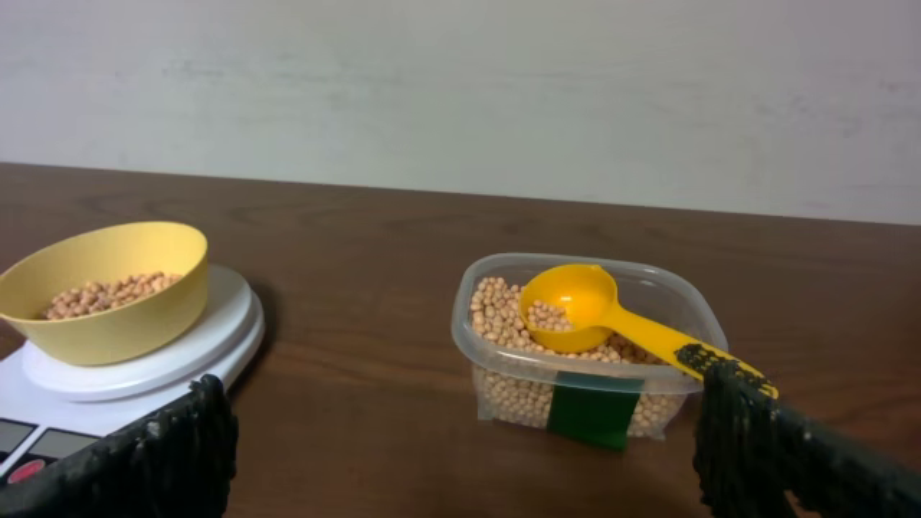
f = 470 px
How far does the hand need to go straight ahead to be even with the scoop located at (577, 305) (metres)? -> About 0.208 m.
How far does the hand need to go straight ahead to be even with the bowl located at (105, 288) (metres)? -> About 0.215 m.
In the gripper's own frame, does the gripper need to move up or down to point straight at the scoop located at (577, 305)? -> In the end effector's frame, pointing straight at the scoop located at (577, 305) requires the gripper to move down.
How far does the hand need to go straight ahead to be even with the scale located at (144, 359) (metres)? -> About 0.161 m.
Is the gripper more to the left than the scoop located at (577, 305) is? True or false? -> true
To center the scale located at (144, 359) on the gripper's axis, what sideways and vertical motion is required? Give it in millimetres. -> The alignment correction needed for the scale located at (144, 359) in the gripper's frame is 193 mm left and 105 mm down.
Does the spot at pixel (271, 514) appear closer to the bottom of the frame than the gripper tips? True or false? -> True.
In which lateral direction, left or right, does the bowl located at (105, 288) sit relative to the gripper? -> left
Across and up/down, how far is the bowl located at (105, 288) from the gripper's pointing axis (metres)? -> To line the gripper up with the bowl located at (105, 288) in its own frame, it should move 0.250 m left and 0.086 m down.
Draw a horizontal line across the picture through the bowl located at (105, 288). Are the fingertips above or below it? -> The fingertips appear below the bowl located at (105, 288) in the picture.
